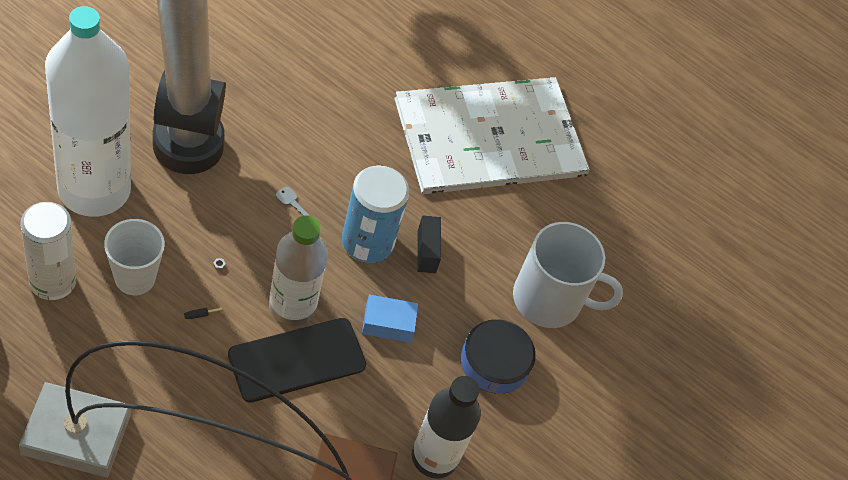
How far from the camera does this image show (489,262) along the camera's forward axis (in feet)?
5.58

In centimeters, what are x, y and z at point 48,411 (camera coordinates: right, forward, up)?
(-40.5, 146.6, -18.5)

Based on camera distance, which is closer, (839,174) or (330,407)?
(330,407)

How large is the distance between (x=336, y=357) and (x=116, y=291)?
0.27m

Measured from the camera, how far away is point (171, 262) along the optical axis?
1.62 m

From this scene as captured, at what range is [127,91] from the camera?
1493mm

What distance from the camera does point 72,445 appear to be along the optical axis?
4.758ft

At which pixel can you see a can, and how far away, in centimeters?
(498,356), 159.0 centimeters

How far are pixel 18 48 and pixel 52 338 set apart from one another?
1.398ft

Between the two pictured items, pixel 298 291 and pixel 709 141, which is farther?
pixel 709 141

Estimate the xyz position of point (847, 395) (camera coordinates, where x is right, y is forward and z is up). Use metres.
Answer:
(0.525, 1.686, -0.193)

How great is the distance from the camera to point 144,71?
1.77 metres

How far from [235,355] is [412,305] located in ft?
0.71

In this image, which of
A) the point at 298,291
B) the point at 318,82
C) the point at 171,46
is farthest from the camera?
the point at 318,82

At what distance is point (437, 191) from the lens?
68.50 inches

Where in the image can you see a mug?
[565, 263]

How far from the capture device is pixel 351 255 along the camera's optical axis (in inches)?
65.47

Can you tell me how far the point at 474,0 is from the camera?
6.336 ft

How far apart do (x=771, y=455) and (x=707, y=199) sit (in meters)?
0.37
